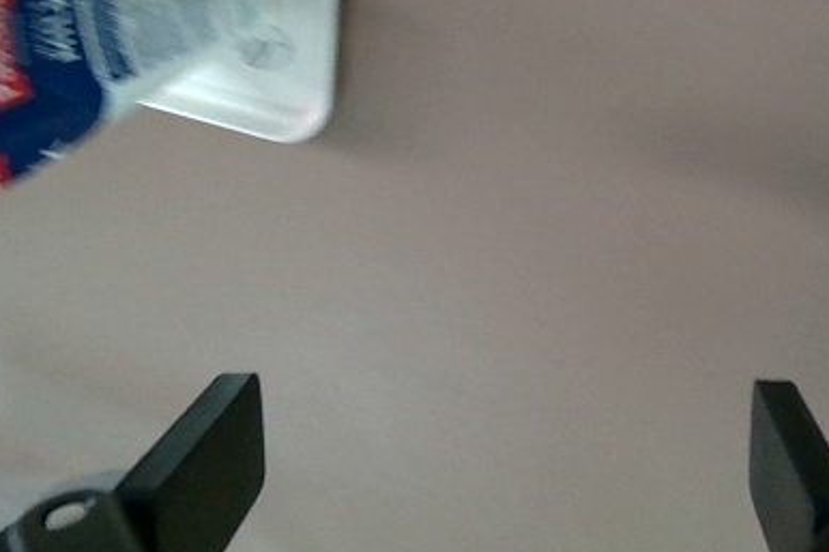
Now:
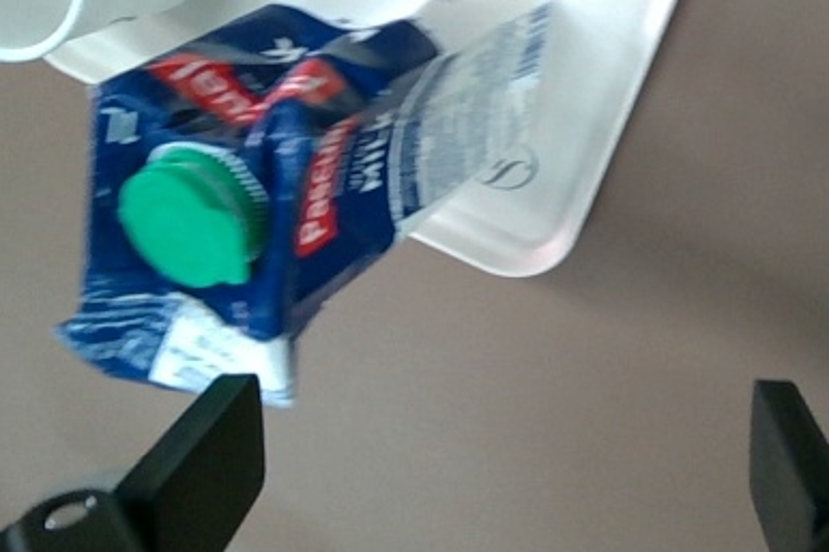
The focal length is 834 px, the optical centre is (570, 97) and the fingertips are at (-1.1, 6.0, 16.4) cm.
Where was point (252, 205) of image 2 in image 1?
out of view
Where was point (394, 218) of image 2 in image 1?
[99, 81]
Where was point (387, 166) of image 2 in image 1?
[81, 40]
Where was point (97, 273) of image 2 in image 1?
out of view
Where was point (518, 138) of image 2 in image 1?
[259, 19]
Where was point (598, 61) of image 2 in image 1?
out of view
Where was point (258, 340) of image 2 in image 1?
out of view
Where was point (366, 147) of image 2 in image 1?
[41, 21]
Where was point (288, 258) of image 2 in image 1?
out of view
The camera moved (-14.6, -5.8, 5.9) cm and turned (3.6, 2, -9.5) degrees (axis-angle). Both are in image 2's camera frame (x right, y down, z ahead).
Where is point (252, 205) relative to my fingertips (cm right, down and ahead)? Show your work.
Same point in image 1: out of view, so can't triangulate
Estimated depth ≈ 19.0 cm
Right of the camera = (x - centre x) · depth / focal length = (252 - 570) · 19.0 / 834 = -7.2 cm
Down from the camera = (y - centre y) · depth / focal length = (205 - 97) · 19.0 / 834 = 2.5 cm
From the fingertips = (right, down, depth) - fingertips = (-7.2, 2.5, 19.0) - (-1.1, 6.0, 16.4) = (-6.1, -3.5, 2.6) cm
Would closing now pinch that exact spot? no
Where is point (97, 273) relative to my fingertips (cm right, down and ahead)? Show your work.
Same point in image 1: out of view, so can't triangulate
Estimated depth ≈ 19.9 cm
Right of the camera = (x - centre x) · depth / focal length = (97 - 570) · 19.9 / 834 = -11.3 cm
Down from the camera = (y - centre y) · depth / focal length = (273 - 97) · 19.9 / 834 = 4.2 cm
From the fingertips = (right, down, depth) - fingertips = (-11.3, 4.2, 19.9) - (-1.1, 6.0, 16.4) = (-10.2, -1.8, 3.5) cm
Would closing now pinch that exact spot? no
